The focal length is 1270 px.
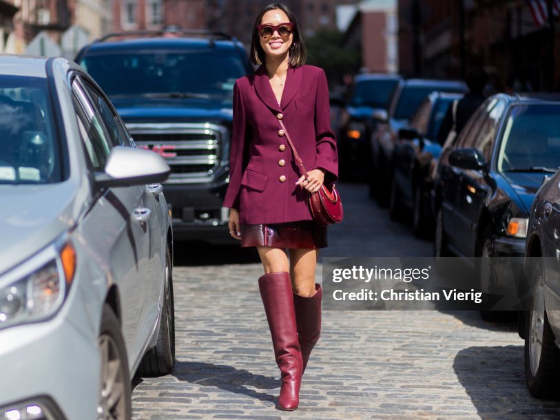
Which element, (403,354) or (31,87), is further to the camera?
(403,354)

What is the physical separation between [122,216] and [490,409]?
2182 mm

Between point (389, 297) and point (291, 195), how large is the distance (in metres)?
4.06

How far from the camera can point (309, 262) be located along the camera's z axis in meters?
5.88

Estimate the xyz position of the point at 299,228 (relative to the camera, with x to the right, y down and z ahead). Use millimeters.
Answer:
(87, 83, 5757)

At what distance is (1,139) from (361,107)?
20.7m

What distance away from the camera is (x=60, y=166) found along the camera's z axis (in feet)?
15.1

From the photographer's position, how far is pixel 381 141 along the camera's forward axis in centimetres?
1870

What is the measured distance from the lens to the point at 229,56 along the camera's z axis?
511 inches

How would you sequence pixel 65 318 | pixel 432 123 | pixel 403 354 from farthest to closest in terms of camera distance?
pixel 432 123 > pixel 403 354 > pixel 65 318

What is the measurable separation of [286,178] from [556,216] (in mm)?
1295

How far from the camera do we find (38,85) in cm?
511

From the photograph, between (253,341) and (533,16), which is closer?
(253,341)

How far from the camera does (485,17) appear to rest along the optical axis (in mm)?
40058

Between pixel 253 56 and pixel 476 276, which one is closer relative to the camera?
pixel 253 56

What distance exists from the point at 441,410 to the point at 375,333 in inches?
83.2

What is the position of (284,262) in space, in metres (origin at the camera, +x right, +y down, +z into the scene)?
(0.02, 0.24, 5.79)

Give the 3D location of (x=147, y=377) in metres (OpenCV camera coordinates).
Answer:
(-0.69, 0.87, 6.59)

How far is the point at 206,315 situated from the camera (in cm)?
874

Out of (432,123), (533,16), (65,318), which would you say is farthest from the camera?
(533,16)

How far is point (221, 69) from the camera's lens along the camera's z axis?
1273 centimetres

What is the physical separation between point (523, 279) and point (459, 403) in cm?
186

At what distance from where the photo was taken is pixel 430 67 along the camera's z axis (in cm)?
6117
